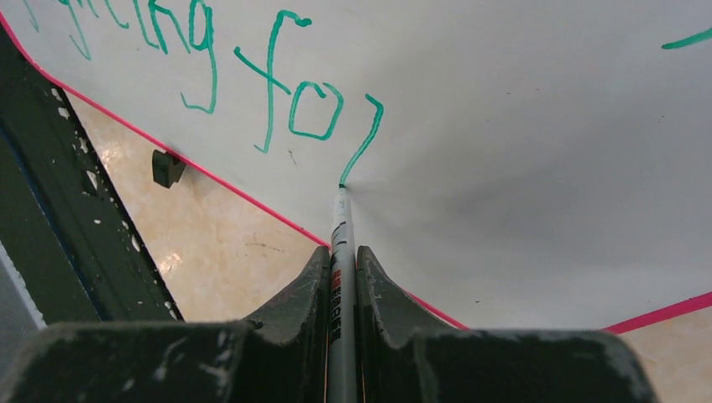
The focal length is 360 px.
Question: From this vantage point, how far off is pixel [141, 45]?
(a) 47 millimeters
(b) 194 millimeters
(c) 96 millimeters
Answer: (b) 194 millimeters

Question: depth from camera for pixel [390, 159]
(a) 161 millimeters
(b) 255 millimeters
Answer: (a) 161 millimeters

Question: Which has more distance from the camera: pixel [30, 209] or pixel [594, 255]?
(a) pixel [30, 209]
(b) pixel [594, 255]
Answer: (a) pixel [30, 209]

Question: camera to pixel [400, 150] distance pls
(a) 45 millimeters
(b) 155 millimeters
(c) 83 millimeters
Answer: (b) 155 millimeters

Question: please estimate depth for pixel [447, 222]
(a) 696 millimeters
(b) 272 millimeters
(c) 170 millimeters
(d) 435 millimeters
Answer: (c) 170 millimeters

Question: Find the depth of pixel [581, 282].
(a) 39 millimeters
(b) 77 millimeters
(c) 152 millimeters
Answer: (c) 152 millimeters

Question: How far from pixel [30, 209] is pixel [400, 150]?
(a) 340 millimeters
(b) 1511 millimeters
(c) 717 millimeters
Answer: (a) 340 millimeters

